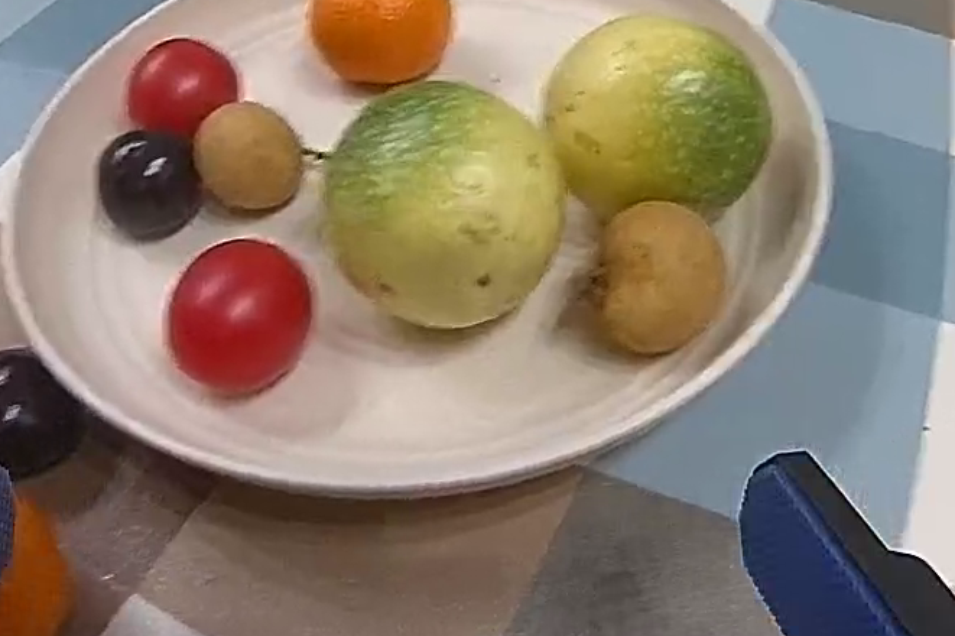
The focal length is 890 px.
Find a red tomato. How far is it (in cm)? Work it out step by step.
Location: (244, 301)
Opposite edges: (213, 391), (263, 242)
Apparent span = sqrt((263 - 213)^2 + (391 - 242)^2) = 157 px
Real span: about 3.4 cm
Depth = focal length * real span / apparent span = 890 * 3.4 / 157 = 19.3 cm
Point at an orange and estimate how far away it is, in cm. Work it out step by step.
Location: (380, 13)
Opposite edges: (309, 18), (452, 18)
Apparent span = 452 - 309 = 143 px
Real span: about 4.3 cm
Depth = focal length * real span / apparent span = 890 * 4.3 / 143 = 26.8 cm
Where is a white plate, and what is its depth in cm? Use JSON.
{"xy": [389, 405], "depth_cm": 19.2}
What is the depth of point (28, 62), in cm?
33.0
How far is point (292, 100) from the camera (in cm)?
27.4
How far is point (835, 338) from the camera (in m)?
0.19
